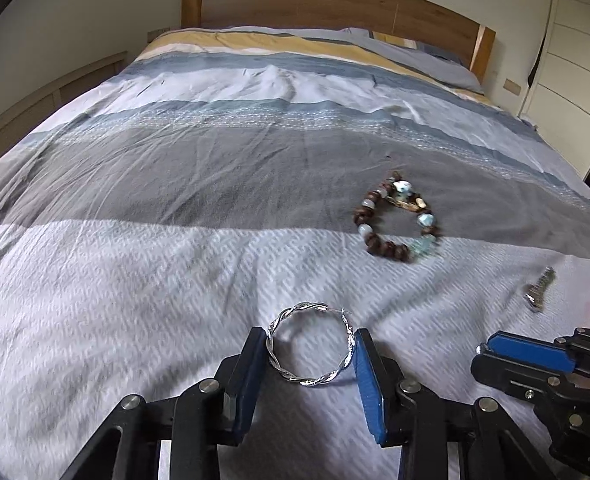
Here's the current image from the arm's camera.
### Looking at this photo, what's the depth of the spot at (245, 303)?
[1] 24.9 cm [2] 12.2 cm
[2]

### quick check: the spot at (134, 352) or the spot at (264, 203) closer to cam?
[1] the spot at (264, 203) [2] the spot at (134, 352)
[2]

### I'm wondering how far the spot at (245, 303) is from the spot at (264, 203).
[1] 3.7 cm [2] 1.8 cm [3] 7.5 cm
[3]

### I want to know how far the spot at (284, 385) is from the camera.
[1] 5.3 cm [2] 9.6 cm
[2]

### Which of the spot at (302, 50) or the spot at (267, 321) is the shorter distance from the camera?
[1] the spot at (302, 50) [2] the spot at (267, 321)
[2]

